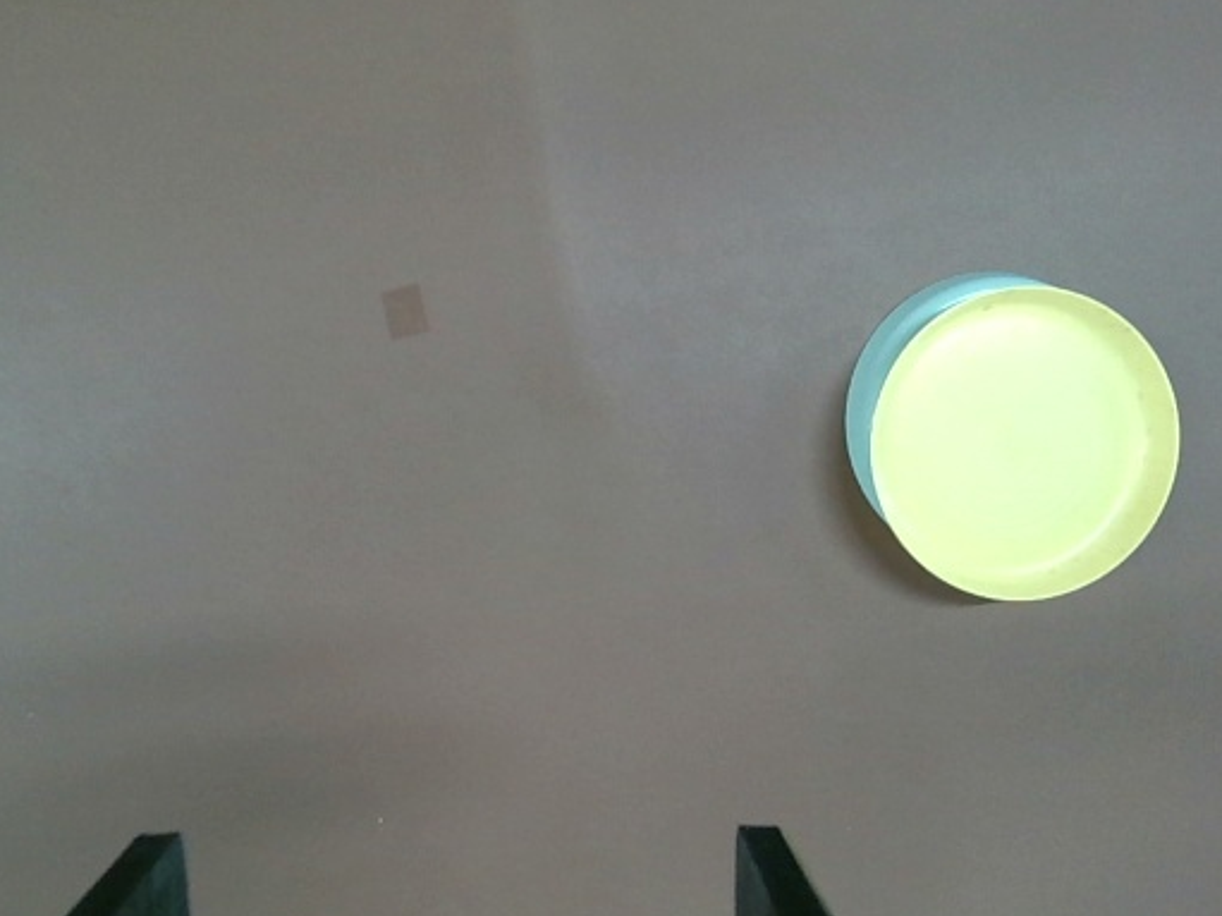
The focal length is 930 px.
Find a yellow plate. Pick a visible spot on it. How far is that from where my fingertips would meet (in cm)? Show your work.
Where the fingertips would meet: at (465, 846), depth ≈ 16.4 cm
Yellow plate: at (1024, 419), depth ≈ 56.0 cm
Ahead = object depth − fingertip depth = 56.0 − 16.4 = 39.6 cm
Right of the fingertips ≈ 31.5 cm
Down from the fingertips ≈ -10.9 cm
Total distance = √(ahead² + right² + down²) = √(39.6² + 31.5² + (-10.9)²) = 51.8 cm
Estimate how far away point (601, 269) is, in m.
0.564
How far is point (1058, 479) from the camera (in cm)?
56.5
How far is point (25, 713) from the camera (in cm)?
57.5
